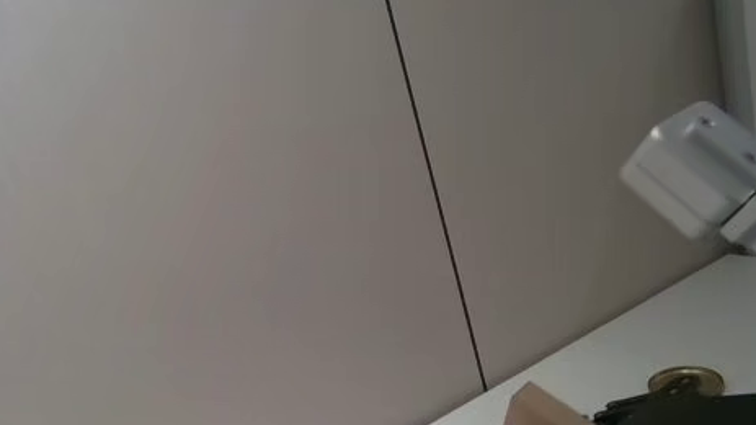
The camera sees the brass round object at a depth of 58 cm.
